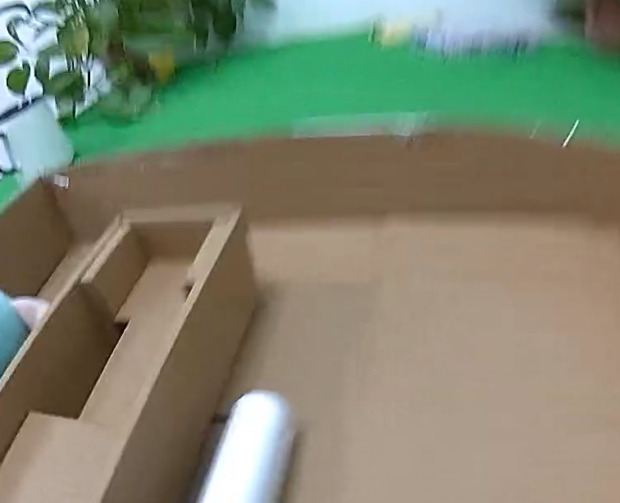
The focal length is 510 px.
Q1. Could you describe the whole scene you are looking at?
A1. A large, open cardboard structure fills most of the view, with narrow divided sections on the left and a white cylindrical object near the bottom. Behind its wall is a bright green surface, with a leafy plant at the upper left and some blurry items at the far side. The picture is smeared by motion.

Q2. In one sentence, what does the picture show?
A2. It shows a blurry view of a cardboard structure with a low wall and narrow compartments, with a white cylindrical object in front and a green surface behind.

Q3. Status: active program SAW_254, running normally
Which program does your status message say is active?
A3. SAW_254

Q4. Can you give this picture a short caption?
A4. Cardboard structure on a green surface

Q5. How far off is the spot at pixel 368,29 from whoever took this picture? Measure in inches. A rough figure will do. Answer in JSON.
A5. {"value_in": 39}

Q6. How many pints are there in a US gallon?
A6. 8 pints

